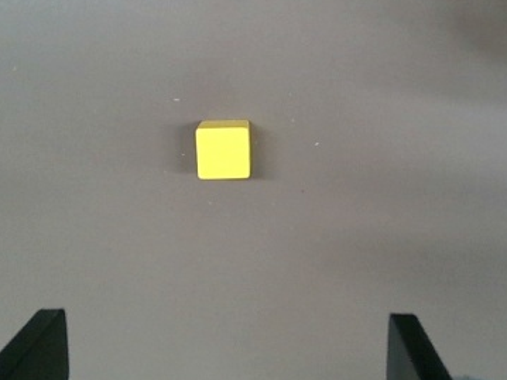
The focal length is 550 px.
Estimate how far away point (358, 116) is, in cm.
56.3
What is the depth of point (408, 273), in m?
0.594
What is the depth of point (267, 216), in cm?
58.2
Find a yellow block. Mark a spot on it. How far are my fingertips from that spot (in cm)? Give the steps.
Where the fingertips would meet: pixel (233, 327), depth ~ 16.4 cm
Yellow block: pixel (223, 140), depth ~ 51.3 cm
Ahead = object depth - fingertip depth = 51.3 - 16.4 = 34.9 cm
Right of the fingertips ~ -3.2 cm
Down from the fingertips ~ -4.8 cm
Total distance = sqrt(ahead**2 + right**2 + down**2) = sqrt(34.9**2 + (-3.2)**2 + (-4.8)**2) = 35.4 cm
